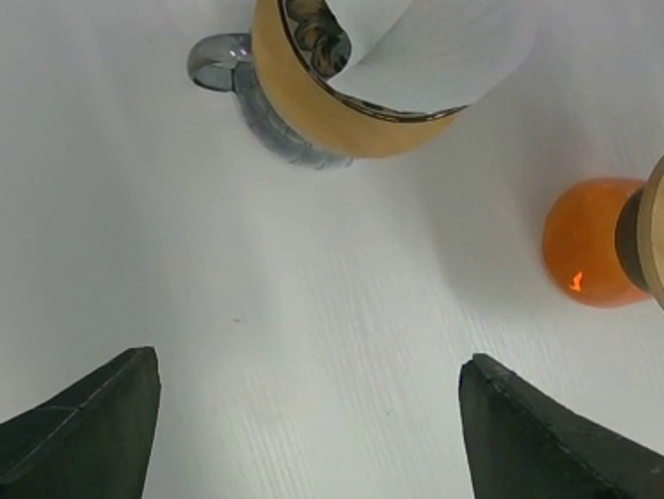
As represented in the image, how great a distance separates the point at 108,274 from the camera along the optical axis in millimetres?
425

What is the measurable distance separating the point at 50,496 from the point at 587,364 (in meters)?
0.455

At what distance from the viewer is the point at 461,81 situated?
29.9 centimetres

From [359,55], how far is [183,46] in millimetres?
200

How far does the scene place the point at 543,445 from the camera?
0.311 feet

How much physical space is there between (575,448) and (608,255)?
360mm

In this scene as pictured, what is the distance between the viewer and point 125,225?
16.85 inches

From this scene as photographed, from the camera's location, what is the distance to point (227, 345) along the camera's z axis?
43.7cm

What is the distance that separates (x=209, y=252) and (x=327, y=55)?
0.597 feet

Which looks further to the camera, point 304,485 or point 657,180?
point 304,485

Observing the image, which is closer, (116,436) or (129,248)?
(116,436)

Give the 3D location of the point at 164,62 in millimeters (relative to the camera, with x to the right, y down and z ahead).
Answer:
(-107, -118, 437)

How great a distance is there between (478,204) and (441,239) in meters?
0.036

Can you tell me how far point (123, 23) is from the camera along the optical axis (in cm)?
43.3

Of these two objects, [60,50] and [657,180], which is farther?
[60,50]

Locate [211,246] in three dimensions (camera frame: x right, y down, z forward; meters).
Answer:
(-0.077, -0.001, 0.438)

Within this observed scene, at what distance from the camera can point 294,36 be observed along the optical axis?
0.292 meters

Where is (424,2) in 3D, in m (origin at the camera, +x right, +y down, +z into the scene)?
(0.044, -0.119, 0.339)

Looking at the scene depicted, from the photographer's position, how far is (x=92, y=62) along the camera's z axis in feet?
1.405

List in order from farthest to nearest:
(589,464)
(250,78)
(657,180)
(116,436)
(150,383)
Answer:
(250,78) > (657,180) > (150,383) > (116,436) > (589,464)

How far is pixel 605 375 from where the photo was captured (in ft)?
1.598

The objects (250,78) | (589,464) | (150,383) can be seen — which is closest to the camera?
(589,464)

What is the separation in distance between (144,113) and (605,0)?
0.329 meters
